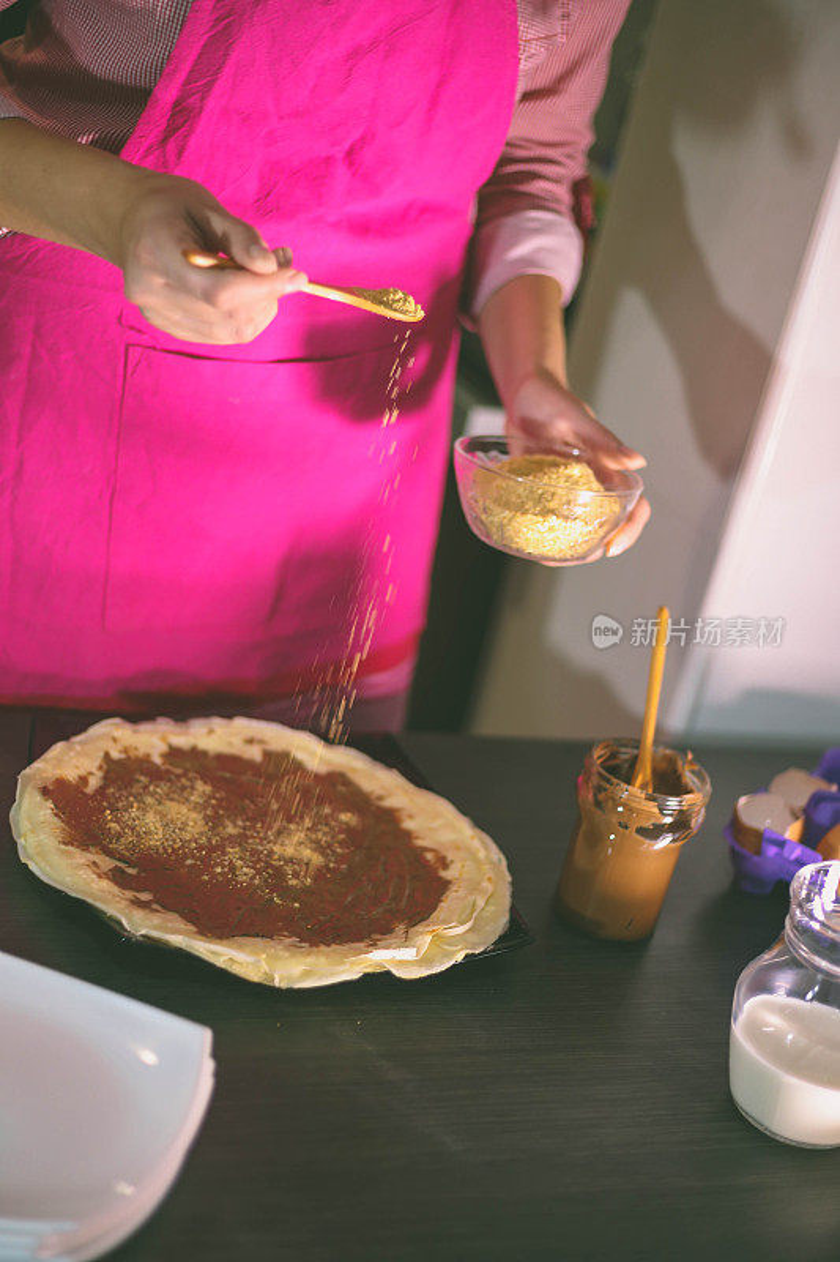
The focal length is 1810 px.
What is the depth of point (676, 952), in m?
0.972
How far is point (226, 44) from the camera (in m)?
0.991
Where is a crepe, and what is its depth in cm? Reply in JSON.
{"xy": [262, 851], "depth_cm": 95.7}
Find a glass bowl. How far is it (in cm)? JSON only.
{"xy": [541, 504], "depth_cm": 102.0}
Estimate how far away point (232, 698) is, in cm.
116.8
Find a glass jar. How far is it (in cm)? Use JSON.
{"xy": [628, 838], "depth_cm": 93.7}
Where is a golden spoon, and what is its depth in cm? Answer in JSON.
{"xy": [338, 294], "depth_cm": 90.8}
